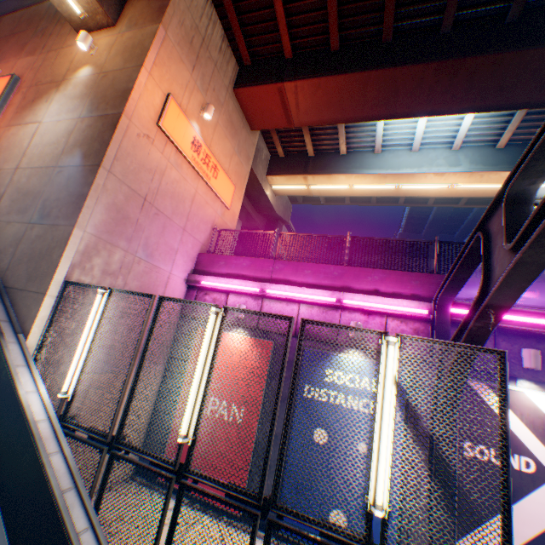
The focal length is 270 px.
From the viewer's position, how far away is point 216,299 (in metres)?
9.02

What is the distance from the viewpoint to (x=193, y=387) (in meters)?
3.97

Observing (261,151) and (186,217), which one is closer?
(186,217)

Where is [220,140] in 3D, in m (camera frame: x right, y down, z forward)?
(-2.01, -5.09, 10.48)

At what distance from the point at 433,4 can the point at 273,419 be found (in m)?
12.4

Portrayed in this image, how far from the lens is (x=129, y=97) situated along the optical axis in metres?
6.66

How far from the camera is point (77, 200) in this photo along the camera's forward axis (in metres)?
6.00

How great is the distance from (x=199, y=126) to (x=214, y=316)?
25.3 feet

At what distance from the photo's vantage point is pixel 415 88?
31.1 ft

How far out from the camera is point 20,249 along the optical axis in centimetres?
604

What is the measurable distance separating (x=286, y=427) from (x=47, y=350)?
4.78 meters

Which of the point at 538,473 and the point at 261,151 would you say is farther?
the point at 261,151

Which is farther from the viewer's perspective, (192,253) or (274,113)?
(274,113)

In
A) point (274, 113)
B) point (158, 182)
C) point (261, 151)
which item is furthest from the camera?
point (261, 151)

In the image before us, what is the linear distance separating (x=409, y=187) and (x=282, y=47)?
887cm

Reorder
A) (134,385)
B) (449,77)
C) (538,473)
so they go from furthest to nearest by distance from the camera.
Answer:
(449,77) → (538,473) → (134,385)

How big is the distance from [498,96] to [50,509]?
1484 centimetres

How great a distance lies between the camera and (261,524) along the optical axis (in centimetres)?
675

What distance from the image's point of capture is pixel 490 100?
30.8 ft

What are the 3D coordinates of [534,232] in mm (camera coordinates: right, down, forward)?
(2554, -395, 2658)

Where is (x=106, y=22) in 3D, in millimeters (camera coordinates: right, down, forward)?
(-4849, -7280, 7938)

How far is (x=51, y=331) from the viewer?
550 cm

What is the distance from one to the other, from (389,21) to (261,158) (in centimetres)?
788
